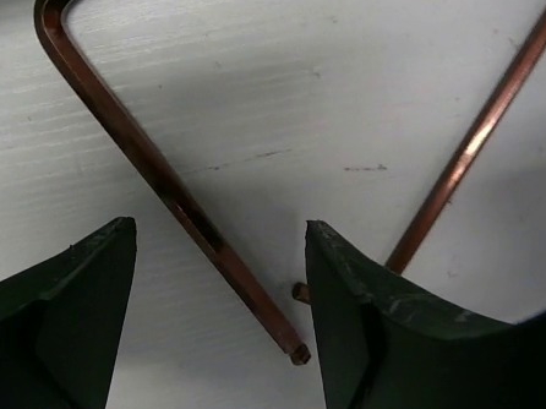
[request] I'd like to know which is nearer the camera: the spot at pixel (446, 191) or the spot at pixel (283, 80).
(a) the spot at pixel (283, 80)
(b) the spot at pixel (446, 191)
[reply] a
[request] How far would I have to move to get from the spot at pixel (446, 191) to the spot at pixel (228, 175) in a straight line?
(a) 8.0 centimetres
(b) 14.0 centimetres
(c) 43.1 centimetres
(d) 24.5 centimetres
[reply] a
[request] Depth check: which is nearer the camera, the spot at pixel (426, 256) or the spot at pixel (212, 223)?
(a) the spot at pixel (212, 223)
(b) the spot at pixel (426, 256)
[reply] a
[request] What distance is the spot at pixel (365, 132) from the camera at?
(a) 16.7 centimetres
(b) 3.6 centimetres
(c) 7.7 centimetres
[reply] a
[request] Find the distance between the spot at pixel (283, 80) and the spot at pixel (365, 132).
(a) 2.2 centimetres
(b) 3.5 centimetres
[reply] b
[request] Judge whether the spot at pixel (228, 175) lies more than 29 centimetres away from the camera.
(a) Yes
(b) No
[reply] b
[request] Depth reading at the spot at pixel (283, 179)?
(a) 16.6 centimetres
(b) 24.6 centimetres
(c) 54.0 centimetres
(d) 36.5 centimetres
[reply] a
